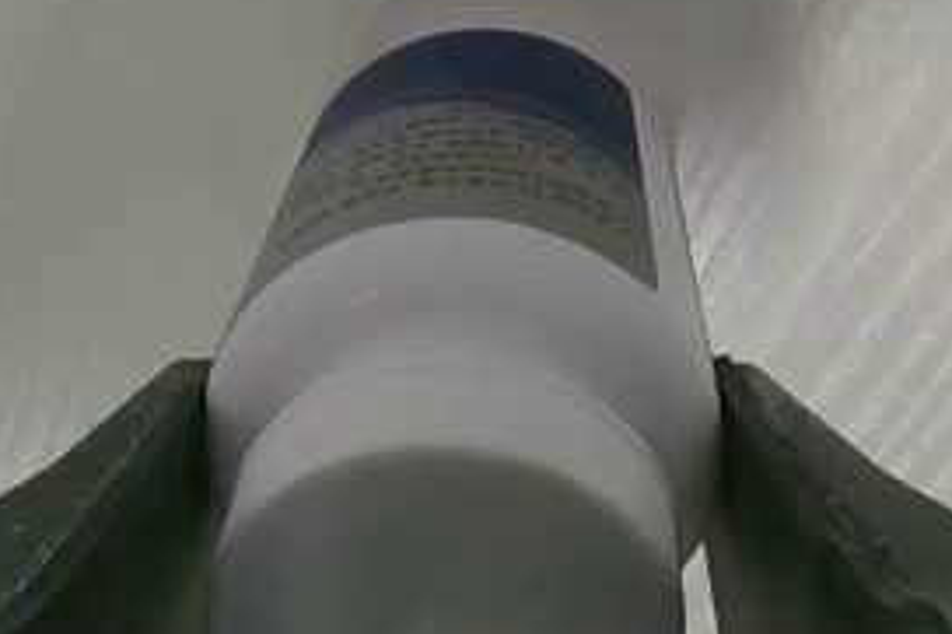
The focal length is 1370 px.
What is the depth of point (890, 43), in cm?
17.5
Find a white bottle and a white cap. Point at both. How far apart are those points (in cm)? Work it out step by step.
White bottle: pixel (467, 401), depth ≈ 10.6 cm
White cap: pixel (449, 628), depth ≈ 11.0 cm
Gap in the image plane ≈ 1.9 cm
Depth gap = 11.0 - 10.6 = 0.4 cm
Straight-line distance = sqrt(gap in the image plane^2 + depth gap^2) = sqrt(1.9^2 + 0.4^2) = 1.9 cm
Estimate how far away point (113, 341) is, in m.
0.20
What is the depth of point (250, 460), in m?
0.11
